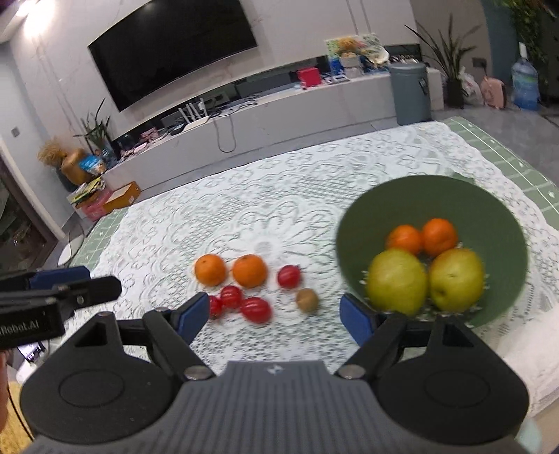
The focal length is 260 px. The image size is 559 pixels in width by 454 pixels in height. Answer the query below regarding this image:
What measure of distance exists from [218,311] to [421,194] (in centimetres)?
28.5

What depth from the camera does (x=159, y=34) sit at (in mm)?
1301

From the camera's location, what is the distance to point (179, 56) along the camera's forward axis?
144.3 cm

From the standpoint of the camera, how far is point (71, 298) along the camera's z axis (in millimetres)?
120

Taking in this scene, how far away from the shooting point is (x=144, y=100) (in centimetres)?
171.8

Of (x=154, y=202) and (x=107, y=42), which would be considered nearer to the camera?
(x=154, y=202)

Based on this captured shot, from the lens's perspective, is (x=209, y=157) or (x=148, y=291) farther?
(x=209, y=157)

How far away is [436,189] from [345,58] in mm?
1666

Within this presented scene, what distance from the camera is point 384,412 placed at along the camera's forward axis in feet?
0.135

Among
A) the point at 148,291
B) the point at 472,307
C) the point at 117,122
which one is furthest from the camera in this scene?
the point at 117,122

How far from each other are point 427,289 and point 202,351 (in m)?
0.260

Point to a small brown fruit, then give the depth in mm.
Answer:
[307, 299], 276 mm

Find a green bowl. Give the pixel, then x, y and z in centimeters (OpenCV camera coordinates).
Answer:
[437, 196], at (19.2, -4.6, 26.6)

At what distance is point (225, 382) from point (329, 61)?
2006 mm

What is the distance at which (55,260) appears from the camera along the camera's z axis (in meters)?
1.787

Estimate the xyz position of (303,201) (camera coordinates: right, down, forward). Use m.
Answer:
(0.048, -0.057, 0.447)

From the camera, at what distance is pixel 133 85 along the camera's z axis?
5.104 ft

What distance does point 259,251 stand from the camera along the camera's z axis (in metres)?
0.388

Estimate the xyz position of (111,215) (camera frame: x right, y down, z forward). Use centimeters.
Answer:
(-53.6, -6.5, 73.7)
